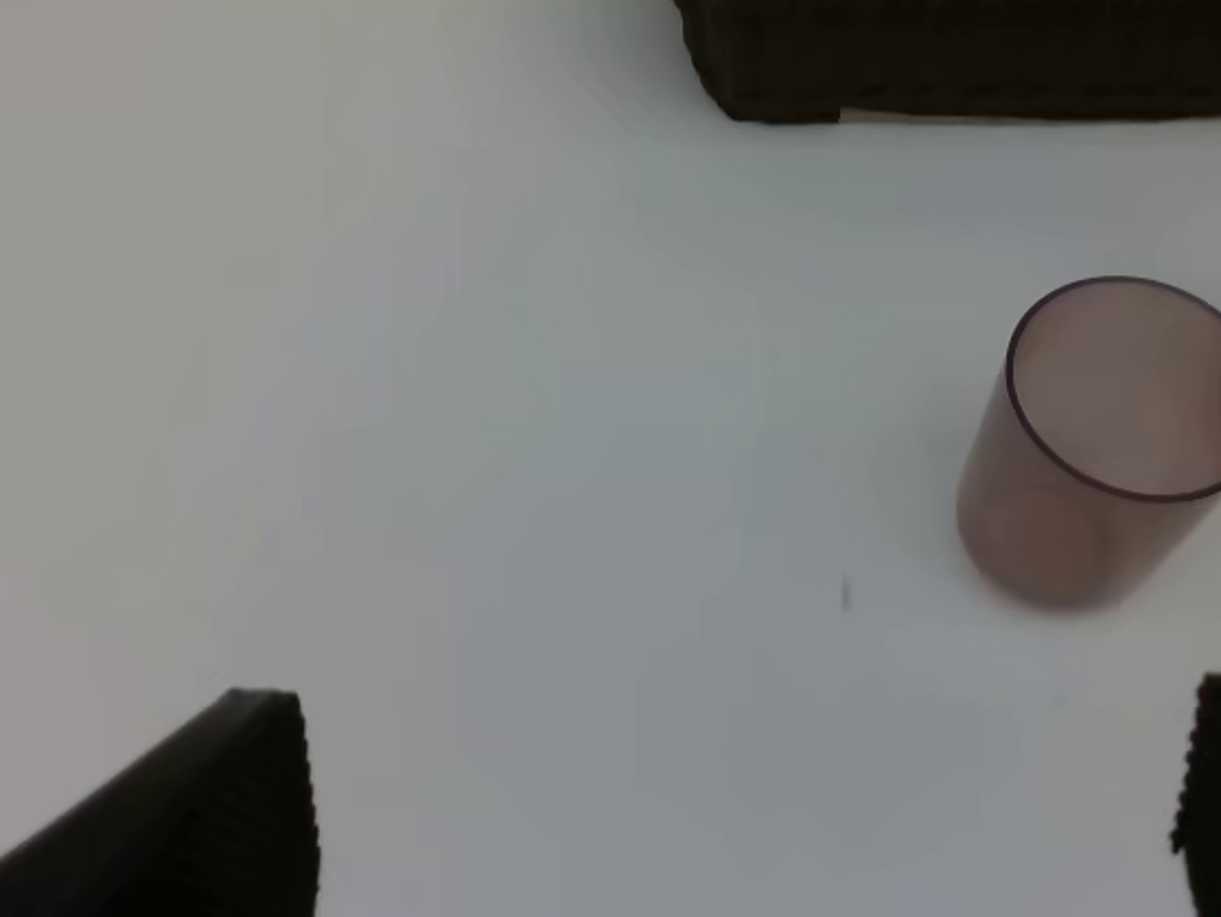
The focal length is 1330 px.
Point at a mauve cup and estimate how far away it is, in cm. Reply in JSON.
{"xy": [1130, 412], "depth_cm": 40.7}
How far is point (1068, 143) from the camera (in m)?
0.545
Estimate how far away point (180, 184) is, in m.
0.524
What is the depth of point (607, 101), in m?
0.555
